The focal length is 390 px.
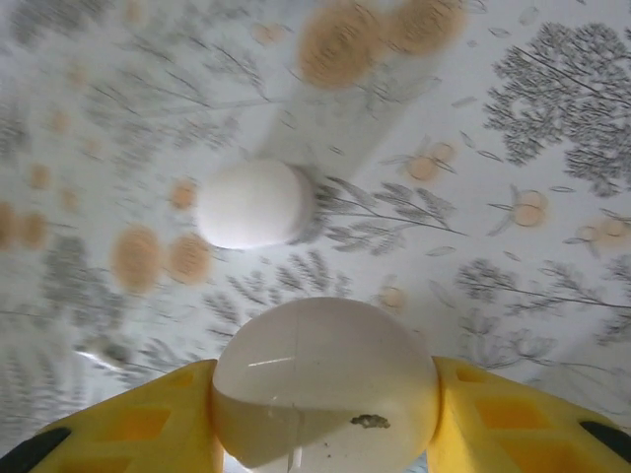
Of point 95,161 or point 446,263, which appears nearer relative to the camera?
point 446,263

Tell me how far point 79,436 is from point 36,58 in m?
0.331

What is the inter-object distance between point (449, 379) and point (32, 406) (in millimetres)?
314

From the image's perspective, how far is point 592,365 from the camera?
146mm

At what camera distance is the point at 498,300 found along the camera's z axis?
16.0cm

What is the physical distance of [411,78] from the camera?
178 mm

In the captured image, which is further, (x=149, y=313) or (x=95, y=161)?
(x=95, y=161)

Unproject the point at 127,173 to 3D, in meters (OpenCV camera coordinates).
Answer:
(-0.123, -0.040, 0.246)

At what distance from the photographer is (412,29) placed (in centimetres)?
17.9

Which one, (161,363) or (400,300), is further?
(161,363)

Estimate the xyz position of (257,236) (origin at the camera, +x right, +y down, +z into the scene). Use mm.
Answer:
(-28, 0, 179)

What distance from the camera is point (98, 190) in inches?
10.10

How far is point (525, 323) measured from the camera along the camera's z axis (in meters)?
0.155

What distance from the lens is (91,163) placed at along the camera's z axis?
26.1 cm

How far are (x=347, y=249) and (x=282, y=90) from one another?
9.3cm

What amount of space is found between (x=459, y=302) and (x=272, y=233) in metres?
0.088

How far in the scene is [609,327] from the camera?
0.144 meters

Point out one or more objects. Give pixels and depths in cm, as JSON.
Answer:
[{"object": "white oval case", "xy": [254, 204], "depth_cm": 17.7}, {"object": "round white charging case", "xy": [325, 385], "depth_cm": 7.7}]
